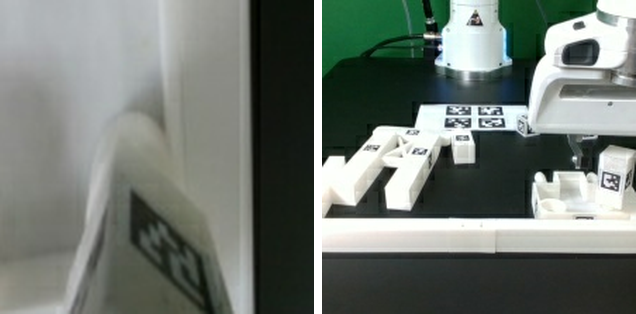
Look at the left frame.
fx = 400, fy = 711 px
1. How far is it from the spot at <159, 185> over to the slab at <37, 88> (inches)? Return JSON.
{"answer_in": 2.3}
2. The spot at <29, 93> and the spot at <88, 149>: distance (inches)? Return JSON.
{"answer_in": 1.0}
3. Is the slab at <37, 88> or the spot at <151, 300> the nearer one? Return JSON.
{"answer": "spot at <151, 300>"}
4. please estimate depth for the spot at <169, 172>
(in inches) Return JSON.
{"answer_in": 5.2}
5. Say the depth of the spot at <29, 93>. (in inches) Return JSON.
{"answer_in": 5.8}
